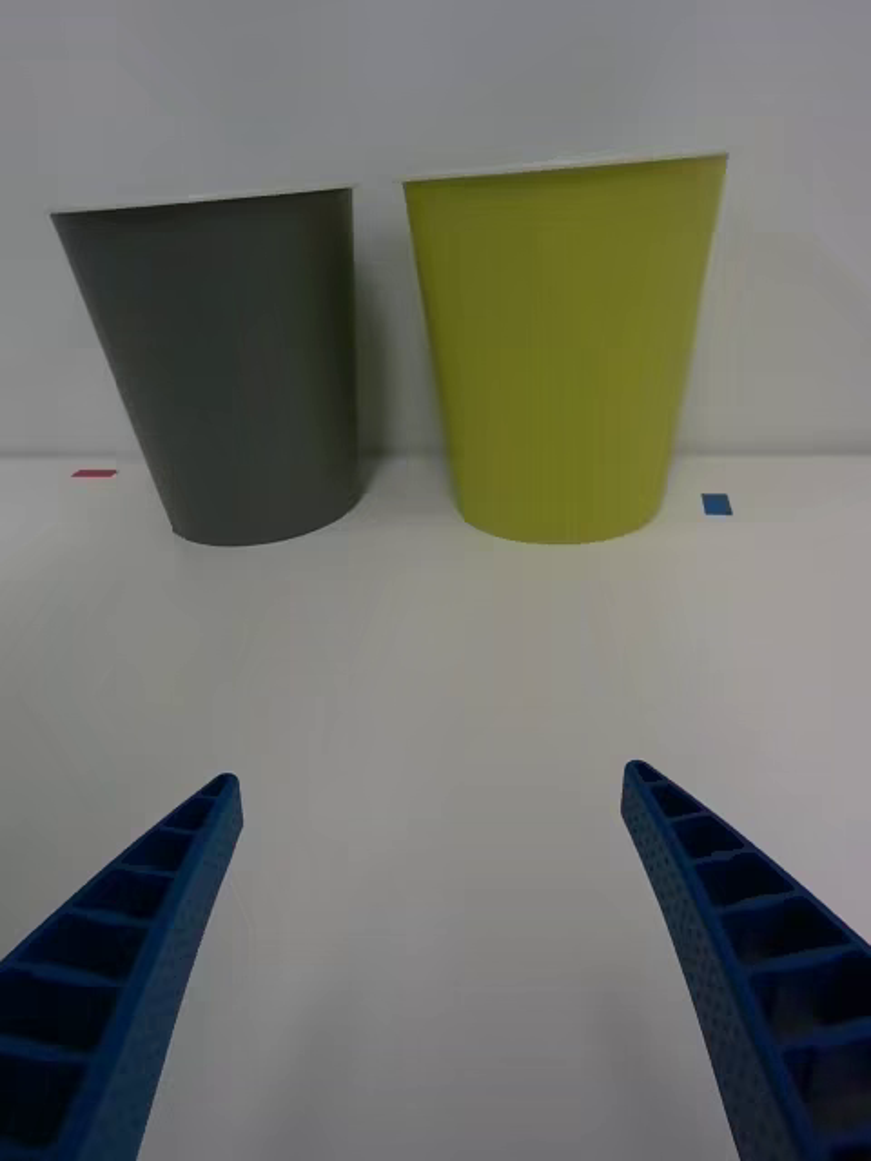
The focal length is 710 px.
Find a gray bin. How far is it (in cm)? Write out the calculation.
Location: (234, 356)
Opposite edges: (201, 201), (229, 543)
Apparent size = sqrt((229 - 201)^2 + (543 - 201)^2) = 343 px
Real size: about 22.8 cm
Depth = focal length * real size / apparent size = 710 * 22.8 / 343 = 47.2 cm
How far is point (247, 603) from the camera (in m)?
0.460
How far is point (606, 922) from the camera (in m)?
0.252
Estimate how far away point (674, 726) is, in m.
0.335
